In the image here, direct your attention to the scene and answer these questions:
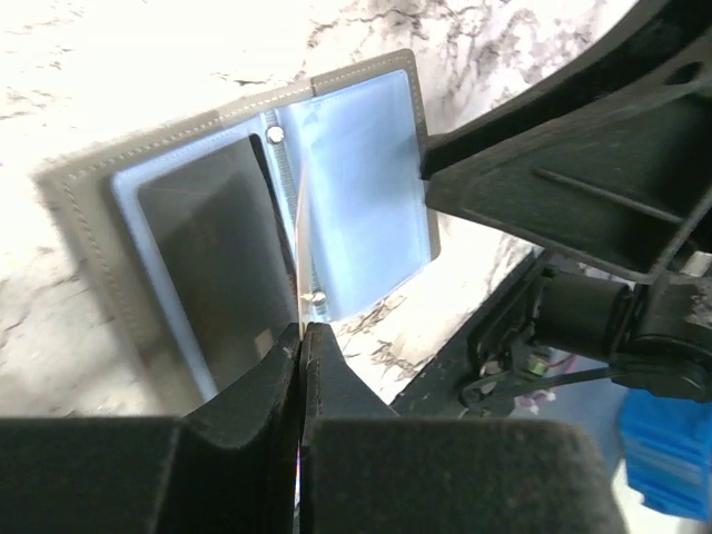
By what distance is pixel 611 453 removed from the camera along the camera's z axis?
2.493 ft

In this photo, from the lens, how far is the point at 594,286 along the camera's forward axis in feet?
1.20

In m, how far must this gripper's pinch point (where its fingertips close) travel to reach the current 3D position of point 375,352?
0.12

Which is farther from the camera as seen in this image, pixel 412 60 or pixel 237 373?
pixel 412 60

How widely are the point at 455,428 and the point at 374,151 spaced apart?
189 millimetres

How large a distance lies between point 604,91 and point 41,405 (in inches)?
8.65

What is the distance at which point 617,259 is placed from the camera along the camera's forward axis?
17.1 cm

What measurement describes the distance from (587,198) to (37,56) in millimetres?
172

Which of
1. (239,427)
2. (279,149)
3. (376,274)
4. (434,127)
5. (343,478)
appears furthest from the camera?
(434,127)

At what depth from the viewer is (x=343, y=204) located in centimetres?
20.5

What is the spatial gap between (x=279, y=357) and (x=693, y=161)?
142 mm

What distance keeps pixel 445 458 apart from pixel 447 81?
0.26 metres

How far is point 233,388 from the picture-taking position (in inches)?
3.56

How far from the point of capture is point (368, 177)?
0.699ft

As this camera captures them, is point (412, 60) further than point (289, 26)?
Yes

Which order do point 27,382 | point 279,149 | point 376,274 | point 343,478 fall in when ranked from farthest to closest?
1. point 376,274
2. point 279,149
3. point 27,382
4. point 343,478

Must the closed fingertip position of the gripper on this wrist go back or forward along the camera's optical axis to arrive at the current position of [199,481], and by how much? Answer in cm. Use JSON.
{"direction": "back", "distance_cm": 11.2}

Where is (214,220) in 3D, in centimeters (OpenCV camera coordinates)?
(-5.0, -1.6, 16.7)

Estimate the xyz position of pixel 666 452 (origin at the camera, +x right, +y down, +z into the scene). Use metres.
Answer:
(0.446, 0.266, 0.708)

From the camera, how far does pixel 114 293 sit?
15.0 centimetres

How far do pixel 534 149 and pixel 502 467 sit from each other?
0.15m

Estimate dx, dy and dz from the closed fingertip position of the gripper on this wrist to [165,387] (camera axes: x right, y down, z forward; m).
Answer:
(-0.053, 0.023, 0.021)

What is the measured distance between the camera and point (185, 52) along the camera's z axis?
0.15 meters

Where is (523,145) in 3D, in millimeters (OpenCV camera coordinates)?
(54, -39, 159)

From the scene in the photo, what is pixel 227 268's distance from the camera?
0.575 ft

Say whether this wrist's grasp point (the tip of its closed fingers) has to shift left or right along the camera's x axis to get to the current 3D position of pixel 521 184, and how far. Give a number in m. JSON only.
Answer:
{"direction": "right", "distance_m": 0.071}

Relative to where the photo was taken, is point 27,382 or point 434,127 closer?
point 27,382
